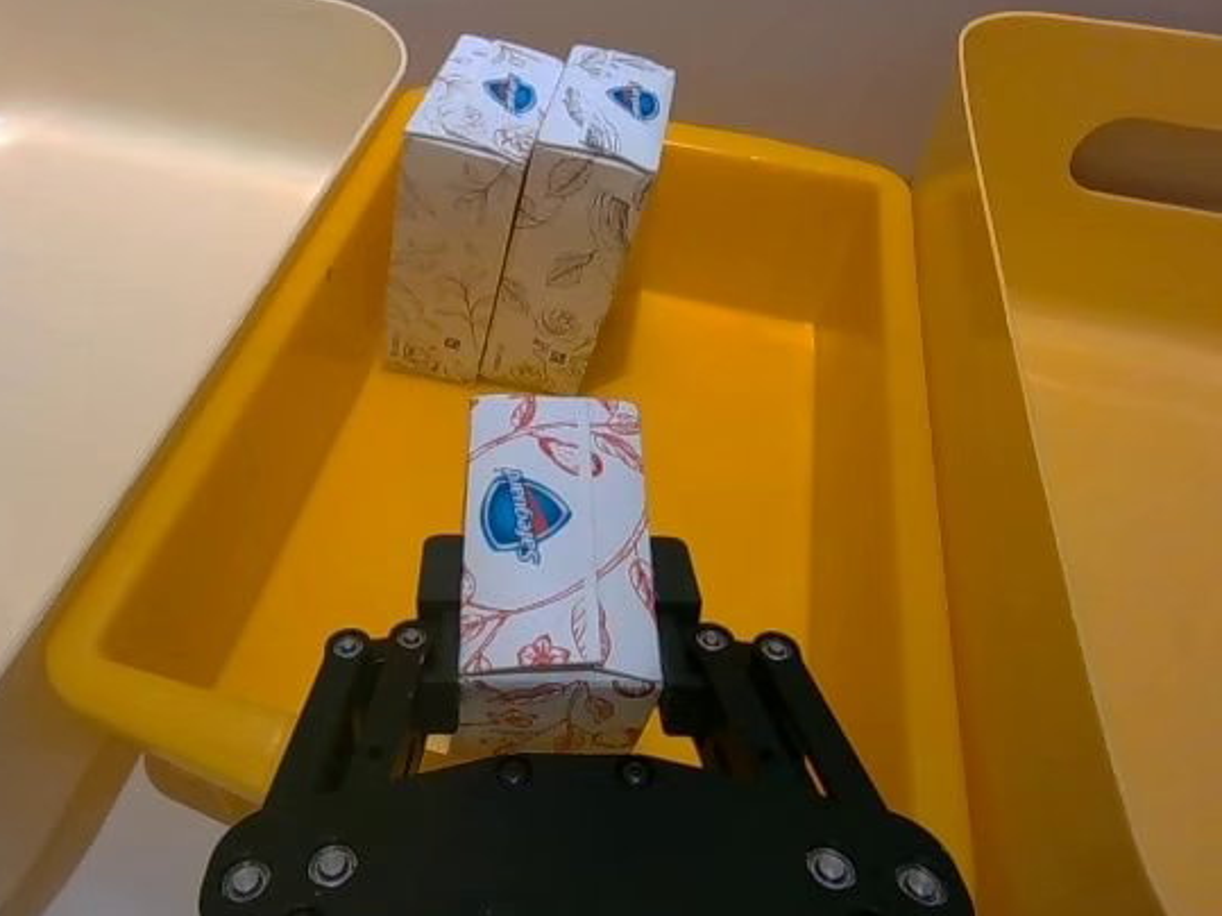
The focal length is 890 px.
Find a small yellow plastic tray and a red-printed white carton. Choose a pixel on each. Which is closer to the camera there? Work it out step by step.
Small yellow plastic tray: at (760, 334), depth ≈ 34.6 cm
Red-printed white carton: at (558, 629), depth ≈ 15.0 cm
Compare the depths: 15.0 < 34.6
Answer: red-printed white carton
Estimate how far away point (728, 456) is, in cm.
30.6
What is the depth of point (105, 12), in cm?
37.6
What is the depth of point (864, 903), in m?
0.106
